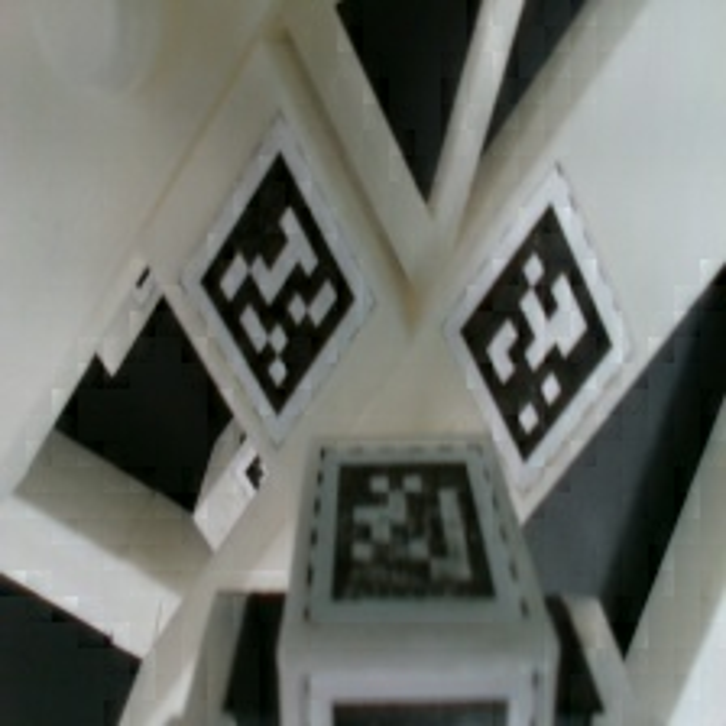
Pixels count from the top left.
### What is the direct line distance between the surface at (8,562) and the surface at (588,364) in mm? Just the number.
194

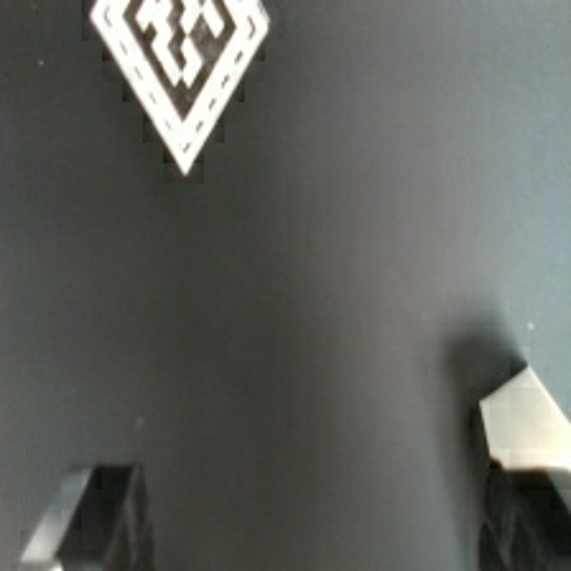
### What is the direct line distance between the surface at (330,368) and the surface at (488,253) in mm? Just the number.
62

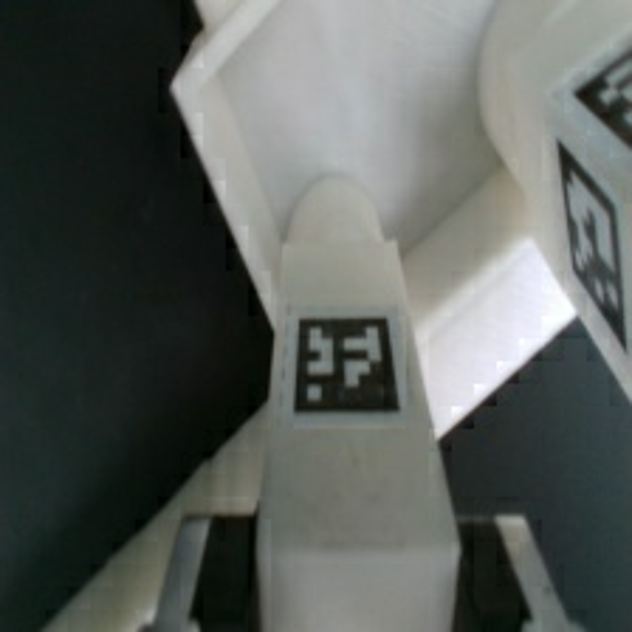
### What is the direct line distance between the surface at (339,500) and the surface at (286,213) in mm? Just the number.
87

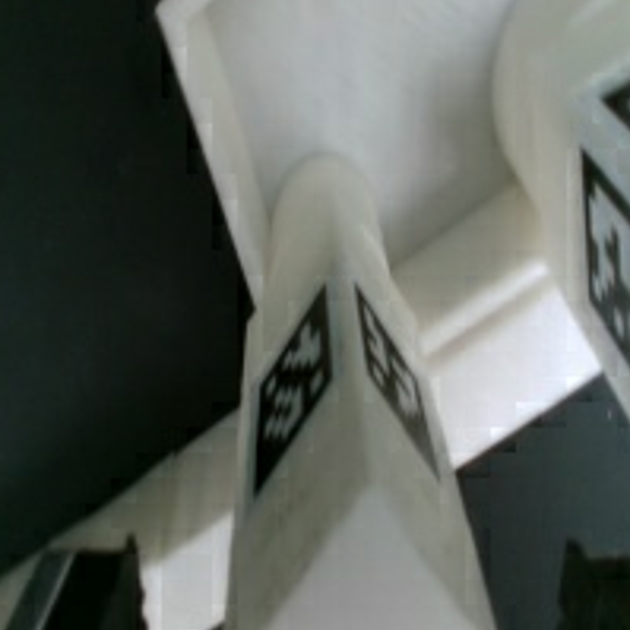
### What is the direct line distance between the surface at (150,299) and the surface at (422,476) in mm? Just the number.
99

